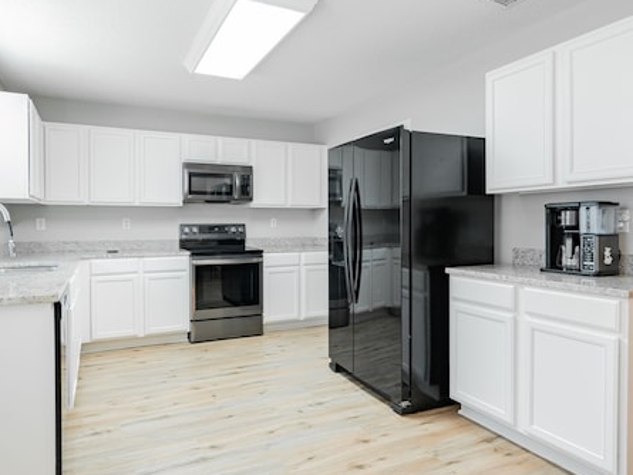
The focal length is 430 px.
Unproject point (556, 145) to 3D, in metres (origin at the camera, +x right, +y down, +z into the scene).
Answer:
(1.31, -0.51, 2.47)

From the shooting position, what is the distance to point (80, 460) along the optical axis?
6.92 feet

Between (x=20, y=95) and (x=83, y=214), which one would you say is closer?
(x=20, y=95)

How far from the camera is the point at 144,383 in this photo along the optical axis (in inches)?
125

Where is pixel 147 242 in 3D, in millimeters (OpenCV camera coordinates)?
(-1902, 53, 4618)

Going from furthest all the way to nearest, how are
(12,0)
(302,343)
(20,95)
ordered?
(302,343)
(20,95)
(12,0)

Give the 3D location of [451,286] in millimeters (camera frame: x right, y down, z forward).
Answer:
(843, 308, 2798)

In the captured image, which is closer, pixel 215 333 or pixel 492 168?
pixel 492 168

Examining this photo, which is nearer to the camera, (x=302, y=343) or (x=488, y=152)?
(x=488, y=152)

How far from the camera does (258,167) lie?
4.87 meters

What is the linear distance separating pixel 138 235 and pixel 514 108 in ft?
12.4

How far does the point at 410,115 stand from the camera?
4.01m

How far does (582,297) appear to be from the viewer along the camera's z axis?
2.07 m

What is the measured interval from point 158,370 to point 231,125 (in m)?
2.97

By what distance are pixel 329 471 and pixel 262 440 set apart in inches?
17.7

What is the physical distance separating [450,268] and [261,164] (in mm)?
2760

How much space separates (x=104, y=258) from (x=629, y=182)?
3.91 metres

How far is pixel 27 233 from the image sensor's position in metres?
4.07

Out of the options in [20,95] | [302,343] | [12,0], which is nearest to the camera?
[12,0]

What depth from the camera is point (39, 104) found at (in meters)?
4.14

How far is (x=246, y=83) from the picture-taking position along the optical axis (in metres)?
3.85

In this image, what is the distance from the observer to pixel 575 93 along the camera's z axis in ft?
7.70

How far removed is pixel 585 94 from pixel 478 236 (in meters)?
1.06
